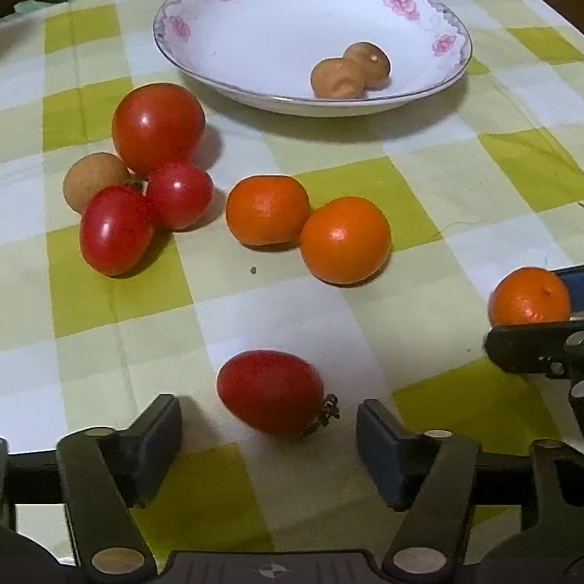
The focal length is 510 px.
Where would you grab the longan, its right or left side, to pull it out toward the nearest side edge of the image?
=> left
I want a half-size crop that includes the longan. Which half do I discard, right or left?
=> right
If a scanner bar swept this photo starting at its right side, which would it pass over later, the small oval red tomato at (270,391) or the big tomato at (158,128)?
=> the big tomato
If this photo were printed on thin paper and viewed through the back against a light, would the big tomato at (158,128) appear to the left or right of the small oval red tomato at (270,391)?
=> right
